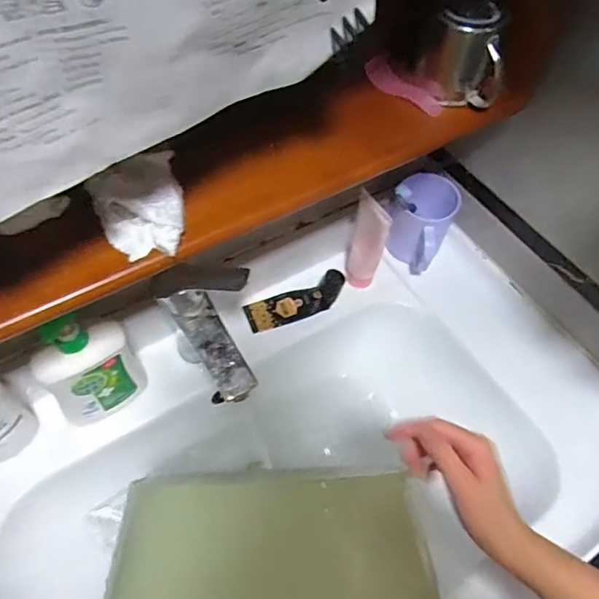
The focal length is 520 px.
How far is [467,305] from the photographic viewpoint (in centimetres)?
71.7

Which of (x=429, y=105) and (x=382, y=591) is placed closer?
(x=382, y=591)

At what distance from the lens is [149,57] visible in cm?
26.2

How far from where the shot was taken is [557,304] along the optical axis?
669mm

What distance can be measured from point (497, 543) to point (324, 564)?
13.4cm

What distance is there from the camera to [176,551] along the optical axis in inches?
14.20

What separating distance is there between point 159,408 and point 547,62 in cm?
60.7

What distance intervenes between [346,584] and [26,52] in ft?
1.20

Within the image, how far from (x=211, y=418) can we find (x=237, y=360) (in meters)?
0.26

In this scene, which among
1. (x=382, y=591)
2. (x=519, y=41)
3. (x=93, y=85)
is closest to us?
(x=93, y=85)

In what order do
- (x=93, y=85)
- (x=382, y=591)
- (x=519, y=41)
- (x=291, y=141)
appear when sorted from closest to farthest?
(x=93, y=85) < (x=382, y=591) < (x=291, y=141) < (x=519, y=41)

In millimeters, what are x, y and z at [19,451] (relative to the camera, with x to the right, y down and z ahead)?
(-320, 173, 590)

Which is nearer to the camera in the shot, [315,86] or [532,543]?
[532,543]

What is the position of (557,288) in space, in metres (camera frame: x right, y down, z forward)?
(0.329, -0.014, 0.659)

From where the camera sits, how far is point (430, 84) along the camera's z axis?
1.736 feet

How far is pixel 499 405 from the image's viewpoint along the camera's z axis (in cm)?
66.7

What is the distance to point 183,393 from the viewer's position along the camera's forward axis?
69.4cm

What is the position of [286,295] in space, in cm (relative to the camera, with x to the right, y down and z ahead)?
(-1.8, -0.6, 72.1)

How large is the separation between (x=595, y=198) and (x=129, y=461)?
656 millimetres

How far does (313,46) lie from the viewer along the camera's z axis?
336 mm

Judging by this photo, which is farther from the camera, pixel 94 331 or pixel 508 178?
pixel 508 178

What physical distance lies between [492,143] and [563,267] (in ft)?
0.58

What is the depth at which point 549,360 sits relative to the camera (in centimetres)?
66.2
